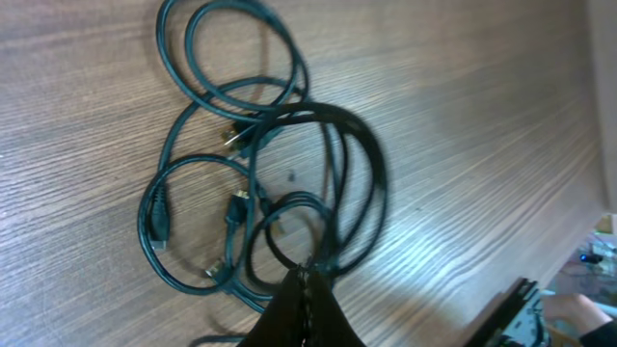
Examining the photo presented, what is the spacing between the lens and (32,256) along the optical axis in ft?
0.612

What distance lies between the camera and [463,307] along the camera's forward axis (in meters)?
0.417

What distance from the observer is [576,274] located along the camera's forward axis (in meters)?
2.072

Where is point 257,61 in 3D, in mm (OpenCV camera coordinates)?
(-42, -93, 258)

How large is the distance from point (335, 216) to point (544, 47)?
495 millimetres

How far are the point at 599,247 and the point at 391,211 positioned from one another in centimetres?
250.1

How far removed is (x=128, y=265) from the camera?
0.213 m

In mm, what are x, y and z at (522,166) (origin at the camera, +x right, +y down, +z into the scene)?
(335, -13, 487)

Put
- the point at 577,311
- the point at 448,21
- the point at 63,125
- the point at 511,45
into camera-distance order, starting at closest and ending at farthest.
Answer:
1. the point at 63,125
2. the point at 448,21
3. the point at 511,45
4. the point at 577,311

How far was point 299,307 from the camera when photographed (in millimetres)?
70

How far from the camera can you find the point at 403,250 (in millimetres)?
353

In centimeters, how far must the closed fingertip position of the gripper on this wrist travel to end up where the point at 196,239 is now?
16.4

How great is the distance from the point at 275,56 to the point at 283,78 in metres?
0.019

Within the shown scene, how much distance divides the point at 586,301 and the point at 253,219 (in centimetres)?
164.1

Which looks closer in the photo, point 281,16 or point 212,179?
point 212,179

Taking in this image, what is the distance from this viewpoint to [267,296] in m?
0.266

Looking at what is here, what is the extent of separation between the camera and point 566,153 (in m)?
0.572

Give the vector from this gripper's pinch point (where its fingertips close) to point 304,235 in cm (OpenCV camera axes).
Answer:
(-0.4, 2.2, 18.9)

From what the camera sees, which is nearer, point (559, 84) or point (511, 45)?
point (511, 45)

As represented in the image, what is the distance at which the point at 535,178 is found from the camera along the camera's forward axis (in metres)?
0.511

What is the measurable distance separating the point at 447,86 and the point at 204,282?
1.147 feet

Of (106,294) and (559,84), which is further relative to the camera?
(559,84)

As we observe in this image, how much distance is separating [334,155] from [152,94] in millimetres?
161

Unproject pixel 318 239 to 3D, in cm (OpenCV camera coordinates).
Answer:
(0.9, 6.1, 29.2)

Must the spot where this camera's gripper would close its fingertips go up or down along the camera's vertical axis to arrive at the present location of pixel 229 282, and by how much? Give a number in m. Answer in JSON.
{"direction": "down", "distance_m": 0.052}

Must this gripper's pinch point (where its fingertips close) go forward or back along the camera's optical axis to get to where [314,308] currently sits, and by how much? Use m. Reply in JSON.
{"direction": "back", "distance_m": 0.027}

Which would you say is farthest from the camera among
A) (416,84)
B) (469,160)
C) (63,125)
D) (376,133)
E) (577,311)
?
(577,311)
